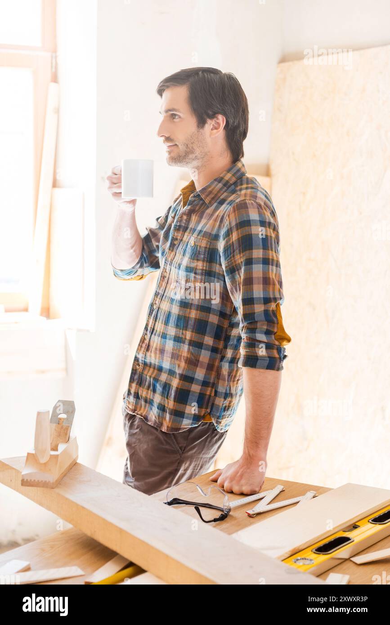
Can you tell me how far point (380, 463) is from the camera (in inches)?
95.4

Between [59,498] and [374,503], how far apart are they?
0.63 m

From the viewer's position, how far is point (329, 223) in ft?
8.60

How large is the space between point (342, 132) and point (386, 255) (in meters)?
0.56

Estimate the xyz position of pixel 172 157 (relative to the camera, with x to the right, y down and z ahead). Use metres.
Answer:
(-0.06, -0.43, 1.67)

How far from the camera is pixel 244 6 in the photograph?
8.87 feet

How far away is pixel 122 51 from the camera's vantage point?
94.4 inches

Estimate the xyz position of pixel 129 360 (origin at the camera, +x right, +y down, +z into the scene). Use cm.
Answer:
(-28, 21, 261)

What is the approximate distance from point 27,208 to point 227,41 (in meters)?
1.16

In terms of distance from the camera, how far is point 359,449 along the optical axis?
8.29 ft

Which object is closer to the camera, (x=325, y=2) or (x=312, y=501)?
(x=312, y=501)

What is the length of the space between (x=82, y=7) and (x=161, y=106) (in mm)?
1054

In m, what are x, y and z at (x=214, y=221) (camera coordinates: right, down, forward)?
(0.05, -0.23, 1.54)

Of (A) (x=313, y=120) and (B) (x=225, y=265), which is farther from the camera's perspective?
(A) (x=313, y=120)

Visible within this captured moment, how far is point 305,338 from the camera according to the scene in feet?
9.03

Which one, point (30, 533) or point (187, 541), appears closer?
point (187, 541)

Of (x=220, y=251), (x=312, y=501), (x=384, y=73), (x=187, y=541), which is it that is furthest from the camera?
(x=384, y=73)

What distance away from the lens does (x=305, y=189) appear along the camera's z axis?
2.72 meters

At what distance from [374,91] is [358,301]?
833 mm

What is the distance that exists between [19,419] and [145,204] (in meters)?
1.05

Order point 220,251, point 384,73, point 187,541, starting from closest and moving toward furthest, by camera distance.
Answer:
1. point 187,541
2. point 220,251
3. point 384,73

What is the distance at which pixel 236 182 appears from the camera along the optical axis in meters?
1.60

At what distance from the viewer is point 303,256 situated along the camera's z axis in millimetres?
2750
